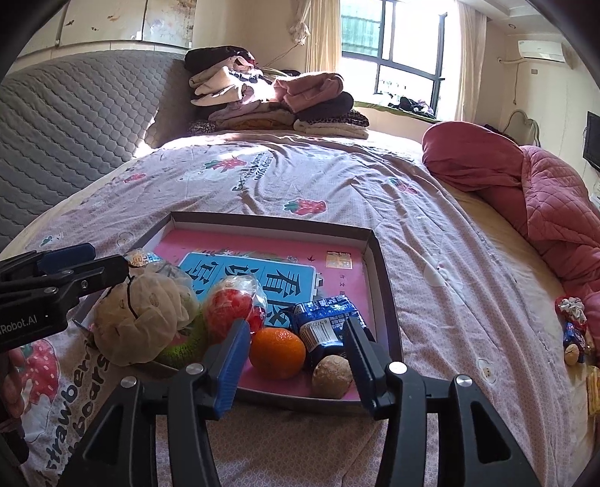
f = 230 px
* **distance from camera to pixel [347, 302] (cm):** 19.3
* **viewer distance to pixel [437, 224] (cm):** 39.6
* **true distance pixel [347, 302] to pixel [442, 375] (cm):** 11.7
